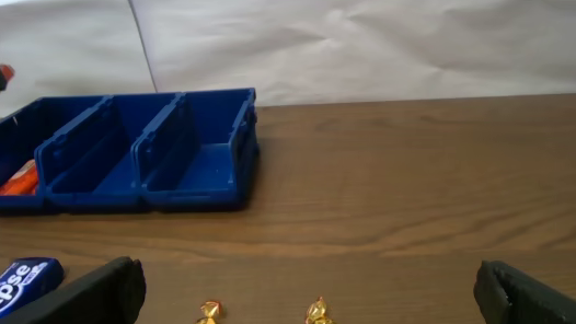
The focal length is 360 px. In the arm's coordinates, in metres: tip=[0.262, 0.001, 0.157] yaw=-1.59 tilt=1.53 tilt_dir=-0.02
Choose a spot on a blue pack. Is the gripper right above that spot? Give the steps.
Blue pack: at (10, 286)
Spot straight below the gripper: below the image
Error right in the image ≈ -0.242 m
Error up in the image ≈ 0.107 m
Image right, in the arm's axes = (cos(yaw), sin(yaw)) = (cos(-1.59), sin(-1.59)) = (-0.019, -1.000)
Image up, in the arm's axes = (-sin(yaw), cos(yaw)) = (1.000, -0.019)
Move = error right · image right + error up · image up = -0.242 · (-0.019, -1.000) + 0.107 · (1.000, -0.019) = (0.112, 0.240) m
New position = tip + move = (0.262, 0.001) + (0.112, 0.240) = (0.374, 0.241) m
Distance to move = √(0.112² + 0.240²) = 0.265 m
Lined up (within 0.02 m)? 0.265 ≥ 0.02, so no
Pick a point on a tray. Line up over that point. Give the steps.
Tray: at (202, 159)
Spot straight below the gripper: below the image
Error right in the image ≈ -0.159 m
Error up in the image ≈ 0.321 m
Image right, in the arm's axes = (cos(yaw), sin(yaw)) = (cos(-1.59), sin(-1.59)) = (-0.019, -1.000)
Image up, in the arm's axes = (-sin(yaw), cos(yaw)) = (1.000, -0.019)
Move = error right · image right + error up · image up = -0.159 · (-0.019, -1.000) + 0.321 · (1.000, -0.019) = (0.324, 0.153) m
New position = tip + move = (0.262, 0.001) + (0.324, 0.153) = (0.586, 0.154) m
Distance to move = √(0.324² + 0.153²) = 0.358 m
Already lined up (within 0.02 m)? 0.358 ≥ 0.02, so no
